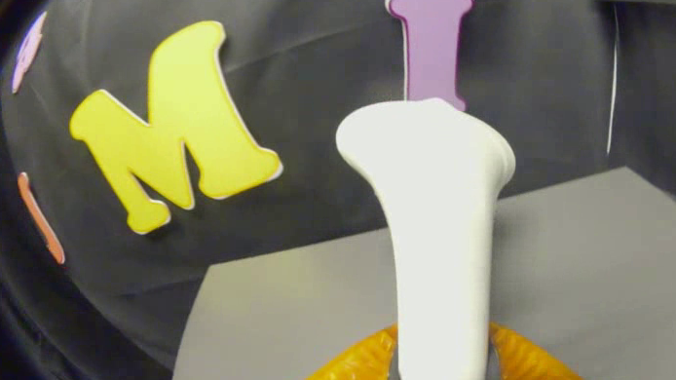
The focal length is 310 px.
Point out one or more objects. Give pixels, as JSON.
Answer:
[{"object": "white garment steamer", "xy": [438, 255]}]

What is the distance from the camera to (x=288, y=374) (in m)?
0.19

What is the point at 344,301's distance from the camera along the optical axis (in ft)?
0.81

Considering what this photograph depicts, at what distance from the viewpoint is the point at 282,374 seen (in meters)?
0.20

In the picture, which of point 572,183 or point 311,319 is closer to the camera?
point 311,319

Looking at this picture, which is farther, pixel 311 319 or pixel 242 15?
pixel 242 15

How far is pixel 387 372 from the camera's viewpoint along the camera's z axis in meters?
0.09

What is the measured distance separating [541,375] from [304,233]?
53.2cm

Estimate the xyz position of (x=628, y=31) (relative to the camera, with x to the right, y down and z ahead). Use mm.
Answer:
(425, -318, 273)

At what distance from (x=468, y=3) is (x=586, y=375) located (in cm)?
55.6

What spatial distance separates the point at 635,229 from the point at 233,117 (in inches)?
21.06

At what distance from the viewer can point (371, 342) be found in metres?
0.12

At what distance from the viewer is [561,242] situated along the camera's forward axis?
0.695ft

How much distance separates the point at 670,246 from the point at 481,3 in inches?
18.86

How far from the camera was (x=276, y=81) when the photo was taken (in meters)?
0.45

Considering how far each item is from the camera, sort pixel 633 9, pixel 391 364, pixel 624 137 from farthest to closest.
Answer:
pixel 624 137, pixel 633 9, pixel 391 364

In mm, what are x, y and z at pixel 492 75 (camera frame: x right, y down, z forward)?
(244, -229, 452)

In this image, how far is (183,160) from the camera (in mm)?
473
